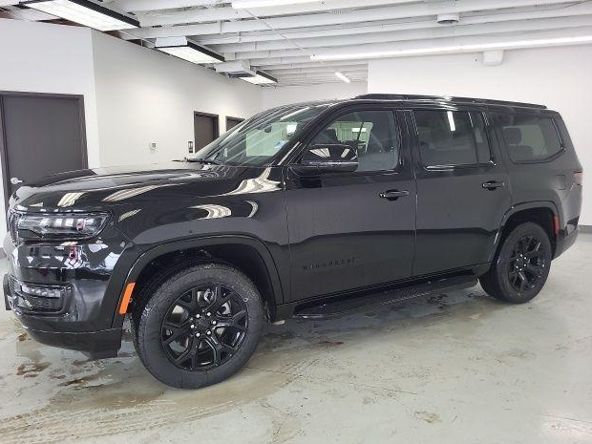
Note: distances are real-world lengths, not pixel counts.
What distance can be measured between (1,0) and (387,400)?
589cm

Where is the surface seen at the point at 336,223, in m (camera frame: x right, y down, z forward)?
(0.25, 0.01, 2.78)

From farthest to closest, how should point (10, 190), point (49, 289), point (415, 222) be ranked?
1. point (10, 190)
2. point (415, 222)
3. point (49, 289)

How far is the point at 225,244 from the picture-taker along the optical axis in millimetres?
2486

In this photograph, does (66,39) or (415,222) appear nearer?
(415,222)

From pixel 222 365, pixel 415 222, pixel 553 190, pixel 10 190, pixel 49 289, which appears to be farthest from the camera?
pixel 10 190

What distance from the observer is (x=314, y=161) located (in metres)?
2.63

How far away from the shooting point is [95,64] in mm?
6447

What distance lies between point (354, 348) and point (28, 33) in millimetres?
5779

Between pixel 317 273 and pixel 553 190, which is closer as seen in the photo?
pixel 317 273

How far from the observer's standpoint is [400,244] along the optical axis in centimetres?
306

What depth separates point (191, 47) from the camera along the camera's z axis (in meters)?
7.44

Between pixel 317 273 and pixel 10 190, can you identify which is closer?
pixel 317 273

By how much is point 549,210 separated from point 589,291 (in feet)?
3.70

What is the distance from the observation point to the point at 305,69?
415 inches

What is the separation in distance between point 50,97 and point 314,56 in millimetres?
4539

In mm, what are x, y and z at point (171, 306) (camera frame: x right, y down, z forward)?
(-654, 441, 2397)

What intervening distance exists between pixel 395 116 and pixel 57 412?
8.81ft

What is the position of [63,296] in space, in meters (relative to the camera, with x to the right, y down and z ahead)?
(-1.11, 0.36, 2.18)

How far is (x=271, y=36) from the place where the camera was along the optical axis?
7.41 m

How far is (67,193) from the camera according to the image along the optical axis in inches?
88.0

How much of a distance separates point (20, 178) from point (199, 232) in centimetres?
498

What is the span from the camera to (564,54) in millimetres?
7388
